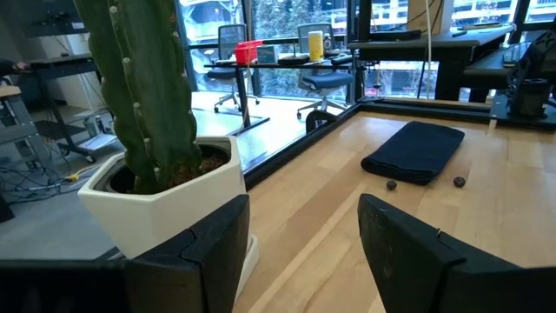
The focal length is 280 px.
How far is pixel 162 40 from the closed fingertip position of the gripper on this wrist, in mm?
178

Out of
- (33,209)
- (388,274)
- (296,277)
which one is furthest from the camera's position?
(33,209)

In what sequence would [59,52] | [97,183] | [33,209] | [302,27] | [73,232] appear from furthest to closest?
1. [59,52]
2. [302,27]
3. [33,209]
4. [73,232]
5. [97,183]

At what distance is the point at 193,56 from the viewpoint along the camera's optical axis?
407.8 centimetres

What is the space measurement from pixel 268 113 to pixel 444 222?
3138mm

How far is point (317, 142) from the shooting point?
2.037ft

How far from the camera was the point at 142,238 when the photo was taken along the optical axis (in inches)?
8.89

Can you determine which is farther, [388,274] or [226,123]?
[226,123]

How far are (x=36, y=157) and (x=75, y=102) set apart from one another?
69.96 inches

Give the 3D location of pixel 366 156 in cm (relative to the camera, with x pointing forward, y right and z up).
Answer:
(49.4, 15.1, 0.3)

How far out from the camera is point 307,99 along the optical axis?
11.911 ft

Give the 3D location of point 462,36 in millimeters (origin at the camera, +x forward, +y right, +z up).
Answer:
(972, 637, 429)

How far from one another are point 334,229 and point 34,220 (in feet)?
7.868

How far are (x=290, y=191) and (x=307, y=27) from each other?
8.156 feet

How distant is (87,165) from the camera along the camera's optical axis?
2.718 metres

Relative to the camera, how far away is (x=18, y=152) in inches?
99.59

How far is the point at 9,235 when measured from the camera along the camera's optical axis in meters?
1.801

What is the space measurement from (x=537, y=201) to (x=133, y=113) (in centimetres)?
50.2

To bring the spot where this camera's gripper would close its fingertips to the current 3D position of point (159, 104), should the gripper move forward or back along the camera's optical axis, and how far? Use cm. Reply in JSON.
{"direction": "forward", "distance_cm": 11.3}

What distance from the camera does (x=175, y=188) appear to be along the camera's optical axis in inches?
8.54

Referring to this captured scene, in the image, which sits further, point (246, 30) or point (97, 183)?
point (246, 30)

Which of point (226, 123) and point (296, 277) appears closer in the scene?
point (296, 277)

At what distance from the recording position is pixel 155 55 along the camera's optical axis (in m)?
0.210

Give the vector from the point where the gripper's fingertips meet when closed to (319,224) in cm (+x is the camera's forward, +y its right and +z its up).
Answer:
(26.4, 4.1, -6.8)

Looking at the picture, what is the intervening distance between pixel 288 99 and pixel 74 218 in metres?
2.618

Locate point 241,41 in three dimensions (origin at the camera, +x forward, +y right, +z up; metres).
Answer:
(3.479, -0.489, 1.459)

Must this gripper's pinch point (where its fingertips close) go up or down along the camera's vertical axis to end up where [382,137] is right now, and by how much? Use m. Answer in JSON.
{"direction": "up", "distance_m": 0.065}
